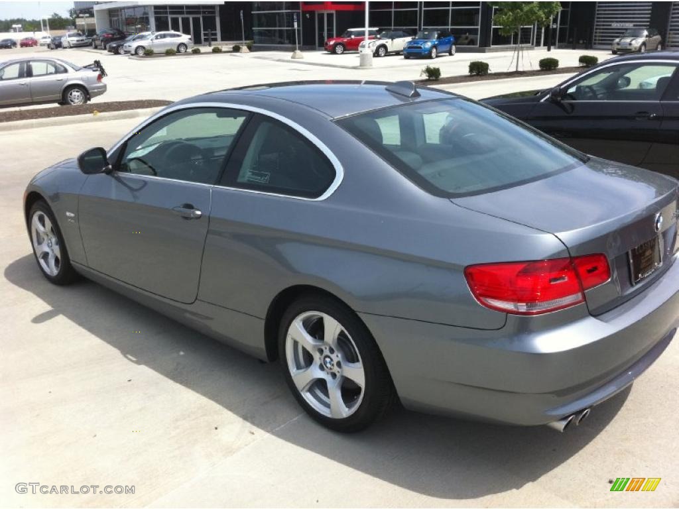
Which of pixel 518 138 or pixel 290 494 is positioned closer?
pixel 290 494

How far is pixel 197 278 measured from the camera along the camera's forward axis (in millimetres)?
3738

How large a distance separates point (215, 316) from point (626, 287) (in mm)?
2110

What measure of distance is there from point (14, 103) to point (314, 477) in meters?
17.9

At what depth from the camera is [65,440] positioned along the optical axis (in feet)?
10.9

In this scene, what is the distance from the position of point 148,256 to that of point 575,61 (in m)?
34.6

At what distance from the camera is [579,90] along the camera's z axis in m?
7.24

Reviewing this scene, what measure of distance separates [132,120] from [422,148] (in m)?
13.1

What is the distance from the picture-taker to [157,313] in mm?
4781

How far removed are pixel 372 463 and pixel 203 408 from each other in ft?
3.39

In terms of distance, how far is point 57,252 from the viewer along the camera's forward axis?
514cm

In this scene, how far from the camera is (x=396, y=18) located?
48.0 metres

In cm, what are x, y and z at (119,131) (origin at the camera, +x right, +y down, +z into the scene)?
(-449, -251, 1358)

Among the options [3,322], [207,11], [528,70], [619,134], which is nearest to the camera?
[3,322]

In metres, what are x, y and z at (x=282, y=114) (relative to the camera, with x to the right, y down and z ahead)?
(-0.30, -0.73, 3.50)

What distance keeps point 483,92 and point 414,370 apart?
18258 millimetres

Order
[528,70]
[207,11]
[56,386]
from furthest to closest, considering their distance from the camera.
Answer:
[207,11] → [528,70] → [56,386]

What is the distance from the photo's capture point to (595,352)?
2648 millimetres

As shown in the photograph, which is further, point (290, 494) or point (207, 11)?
point (207, 11)

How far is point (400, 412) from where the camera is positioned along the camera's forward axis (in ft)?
11.4

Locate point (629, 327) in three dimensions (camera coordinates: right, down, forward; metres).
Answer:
(1.21, 0.31, 2.78)

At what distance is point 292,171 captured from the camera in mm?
3383

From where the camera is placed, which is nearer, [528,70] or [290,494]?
[290,494]
